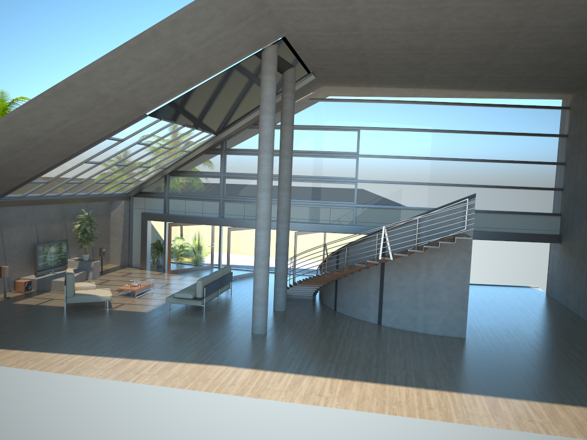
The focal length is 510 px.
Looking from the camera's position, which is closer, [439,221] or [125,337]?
[125,337]

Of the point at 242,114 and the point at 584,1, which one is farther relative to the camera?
the point at 242,114

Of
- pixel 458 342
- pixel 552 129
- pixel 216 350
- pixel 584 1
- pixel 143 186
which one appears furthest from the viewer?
pixel 143 186

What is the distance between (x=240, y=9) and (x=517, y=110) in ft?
39.4

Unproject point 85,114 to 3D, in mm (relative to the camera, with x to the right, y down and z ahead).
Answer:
(-4477, -2266, 10952)

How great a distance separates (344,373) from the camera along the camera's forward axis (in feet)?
33.0

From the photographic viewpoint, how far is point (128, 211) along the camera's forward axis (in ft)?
67.7

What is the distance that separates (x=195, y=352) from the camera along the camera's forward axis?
1094 centimetres

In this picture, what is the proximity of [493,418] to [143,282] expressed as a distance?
11717mm

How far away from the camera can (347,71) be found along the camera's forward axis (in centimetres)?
1529

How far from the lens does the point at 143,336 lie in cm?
1188

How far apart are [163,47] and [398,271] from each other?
25.8 ft

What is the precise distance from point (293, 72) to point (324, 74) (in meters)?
1.93

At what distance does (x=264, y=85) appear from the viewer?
39.3 ft

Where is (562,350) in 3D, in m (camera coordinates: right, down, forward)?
(6.38, 3.11, 12.08)

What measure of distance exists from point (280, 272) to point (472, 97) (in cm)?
1009

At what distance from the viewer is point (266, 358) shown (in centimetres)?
1074

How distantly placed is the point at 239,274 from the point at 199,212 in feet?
9.23

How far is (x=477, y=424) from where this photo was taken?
8112mm

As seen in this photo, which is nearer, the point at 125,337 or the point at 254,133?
the point at 125,337

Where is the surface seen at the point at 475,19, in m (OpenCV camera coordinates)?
(3.62, -4.00, 10.12)

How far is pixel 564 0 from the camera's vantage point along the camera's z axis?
8.96 metres

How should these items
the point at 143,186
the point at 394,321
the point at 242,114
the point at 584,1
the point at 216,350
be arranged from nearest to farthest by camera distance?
the point at 584,1 < the point at 216,350 < the point at 394,321 < the point at 242,114 < the point at 143,186
